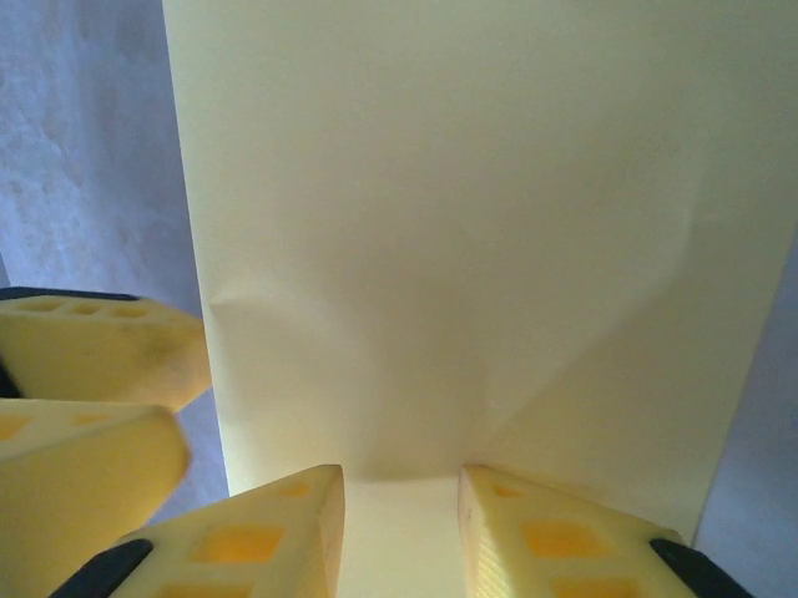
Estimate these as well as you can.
[request] the paper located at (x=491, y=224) relative to the jaws, all three axes please
[reply] 1.4 centimeters to the right, 5.0 centimeters up, 0.7 centimeters forward
